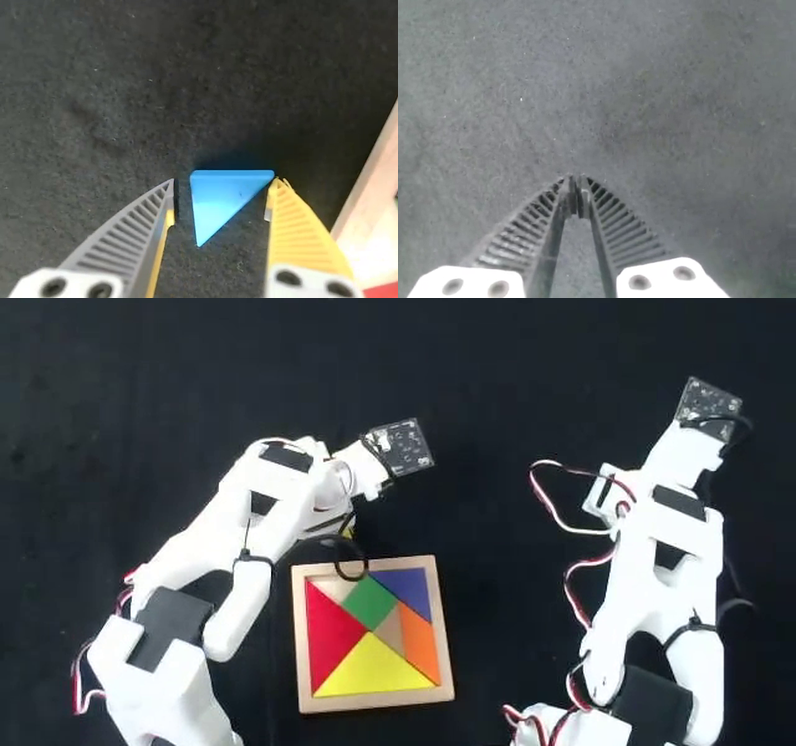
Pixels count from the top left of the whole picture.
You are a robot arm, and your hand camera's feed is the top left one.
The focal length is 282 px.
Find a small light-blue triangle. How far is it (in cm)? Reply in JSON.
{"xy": [218, 201], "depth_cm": 12.7}
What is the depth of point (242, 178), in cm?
12.3
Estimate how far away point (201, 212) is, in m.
0.130
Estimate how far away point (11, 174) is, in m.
0.164
